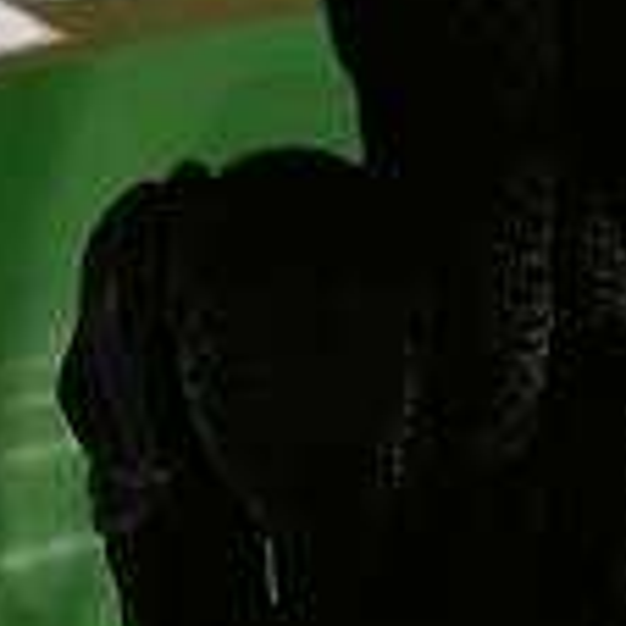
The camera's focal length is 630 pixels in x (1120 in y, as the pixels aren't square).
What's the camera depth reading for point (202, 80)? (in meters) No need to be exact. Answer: 1.3 m
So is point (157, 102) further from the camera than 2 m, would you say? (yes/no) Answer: No
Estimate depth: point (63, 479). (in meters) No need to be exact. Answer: 1.4 m
